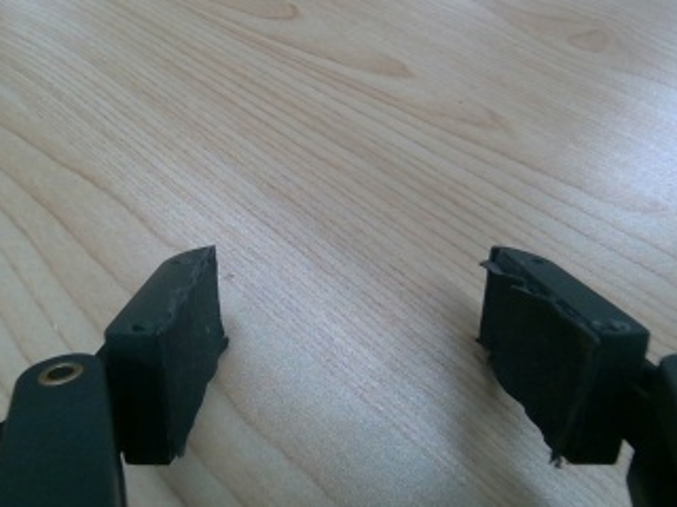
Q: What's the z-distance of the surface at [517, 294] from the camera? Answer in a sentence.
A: The camera depth at the surface at [517, 294] is 3.2 inches.
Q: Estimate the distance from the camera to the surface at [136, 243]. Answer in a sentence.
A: Looking through the camera, the surface at [136, 243] is about 4.6 inches away.
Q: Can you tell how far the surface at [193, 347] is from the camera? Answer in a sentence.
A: The camera is separated from the surface at [193, 347] by 2.9 inches.
